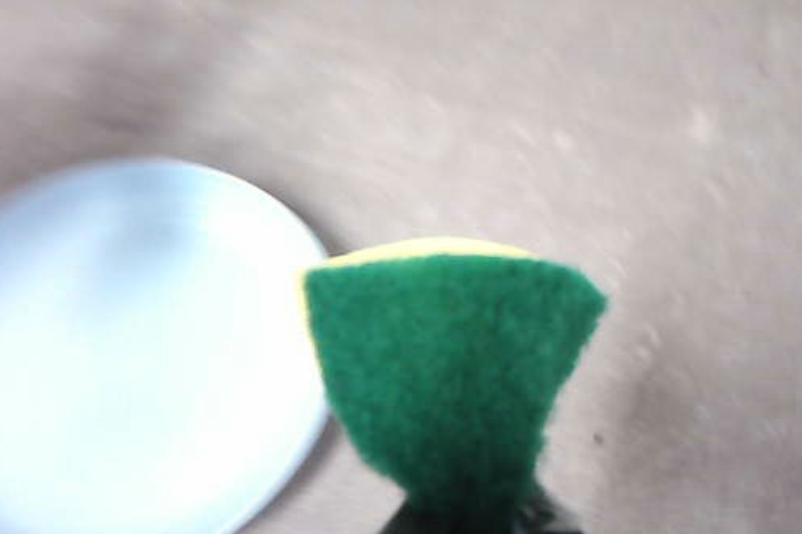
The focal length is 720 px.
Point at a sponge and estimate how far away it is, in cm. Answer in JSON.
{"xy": [448, 350], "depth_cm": 10.2}
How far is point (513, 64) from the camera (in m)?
0.408
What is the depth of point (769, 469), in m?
0.312
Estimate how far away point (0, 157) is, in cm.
38.6
